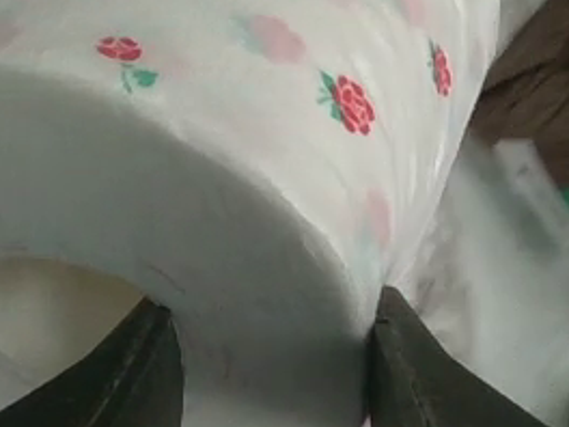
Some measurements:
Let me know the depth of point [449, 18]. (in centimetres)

16.1

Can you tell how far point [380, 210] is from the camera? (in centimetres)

12.7

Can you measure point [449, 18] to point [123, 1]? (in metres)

0.071

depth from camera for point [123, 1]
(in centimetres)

11.5

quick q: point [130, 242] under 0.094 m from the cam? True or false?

false

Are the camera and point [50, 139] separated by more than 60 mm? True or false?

true

